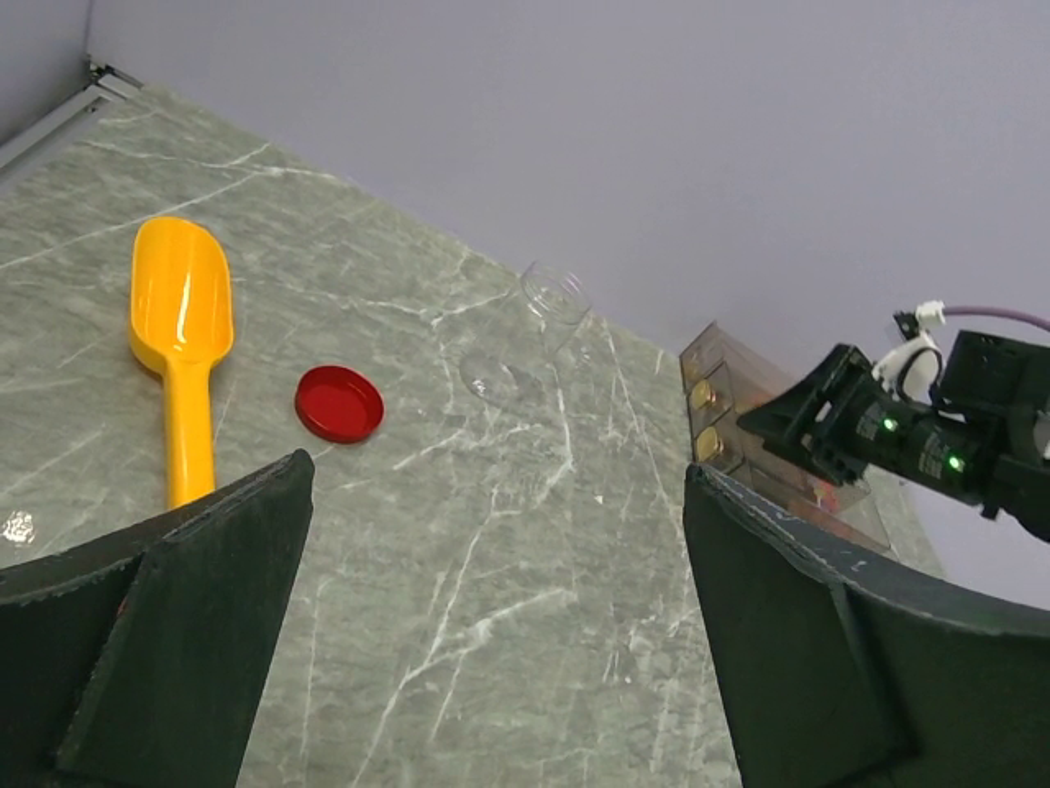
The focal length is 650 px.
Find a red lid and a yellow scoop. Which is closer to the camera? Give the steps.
Red lid: pixel (337, 401), depth ≈ 48.2 cm
Yellow scoop: pixel (181, 320), depth ≈ 39.5 cm
Comparison: 39.5 < 48.2
Closer: yellow scoop
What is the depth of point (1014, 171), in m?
0.660
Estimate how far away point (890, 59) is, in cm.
58.9
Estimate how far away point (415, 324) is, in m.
0.589
